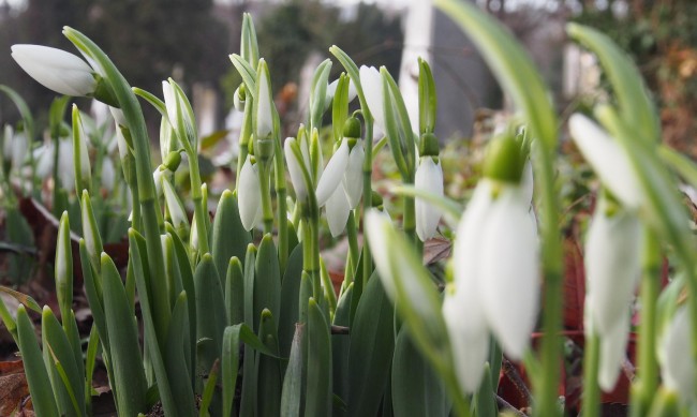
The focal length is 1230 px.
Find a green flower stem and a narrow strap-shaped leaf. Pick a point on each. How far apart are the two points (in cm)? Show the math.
Green flower stem: at (141, 170), depth ≈ 36.1 cm
Narrow strap-shaped leaf: at (208, 313), depth ≈ 40.2 cm
Gap across the image ≈ 4.8 cm
Depth gap = 40.2 - 36.1 = 4.1 cm
Distance = √(gap across the image² + depth gap²) = √(4.8² + 4.1²) = 6.3 cm
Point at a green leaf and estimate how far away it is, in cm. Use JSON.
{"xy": [341, 346], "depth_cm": 40.0}
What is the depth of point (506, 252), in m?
0.233
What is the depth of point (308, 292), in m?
0.374
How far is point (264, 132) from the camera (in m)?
0.381
